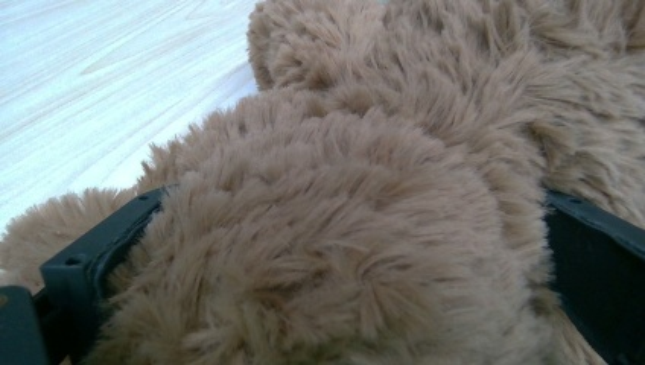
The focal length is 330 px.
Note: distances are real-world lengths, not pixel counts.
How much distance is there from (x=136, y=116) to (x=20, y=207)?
0.069m

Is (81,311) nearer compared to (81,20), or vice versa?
(81,311)

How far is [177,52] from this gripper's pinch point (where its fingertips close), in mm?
162

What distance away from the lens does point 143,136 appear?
178 millimetres

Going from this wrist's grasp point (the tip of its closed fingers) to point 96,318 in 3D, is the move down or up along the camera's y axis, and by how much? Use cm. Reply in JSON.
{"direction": "down", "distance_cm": 1.8}

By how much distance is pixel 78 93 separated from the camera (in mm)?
187

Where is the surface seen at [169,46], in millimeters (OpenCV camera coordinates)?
(-95, -85, 206)

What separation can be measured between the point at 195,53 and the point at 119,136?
6.9cm

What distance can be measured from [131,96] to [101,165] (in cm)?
4.5

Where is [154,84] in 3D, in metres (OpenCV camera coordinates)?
(-0.098, -0.057, 0.193)

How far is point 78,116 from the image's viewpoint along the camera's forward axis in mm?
181

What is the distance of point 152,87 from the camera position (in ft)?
0.630

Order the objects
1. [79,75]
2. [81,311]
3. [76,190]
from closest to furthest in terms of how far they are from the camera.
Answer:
[81,311] < [76,190] < [79,75]

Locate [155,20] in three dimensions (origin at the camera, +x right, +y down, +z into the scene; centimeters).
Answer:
(-10.9, -10.6, 21.5)

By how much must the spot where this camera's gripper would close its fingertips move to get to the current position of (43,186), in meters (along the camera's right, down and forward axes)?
(-0.149, -0.004, 0.050)

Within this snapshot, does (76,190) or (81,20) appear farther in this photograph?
(81,20)

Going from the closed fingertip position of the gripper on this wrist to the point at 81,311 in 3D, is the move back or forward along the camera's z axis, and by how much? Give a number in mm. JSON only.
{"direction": "back", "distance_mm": 54}

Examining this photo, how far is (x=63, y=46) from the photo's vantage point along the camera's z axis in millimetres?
202

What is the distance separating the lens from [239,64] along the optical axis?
0.665 feet

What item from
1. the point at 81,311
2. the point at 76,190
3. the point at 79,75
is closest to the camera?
the point at 81,311

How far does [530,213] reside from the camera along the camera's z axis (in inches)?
3.02

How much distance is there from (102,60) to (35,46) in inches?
1.69

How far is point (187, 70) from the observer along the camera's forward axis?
0.651 ft

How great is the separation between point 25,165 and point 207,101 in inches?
3.80

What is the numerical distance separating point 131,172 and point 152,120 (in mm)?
33

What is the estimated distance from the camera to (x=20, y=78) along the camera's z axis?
19.0 cm
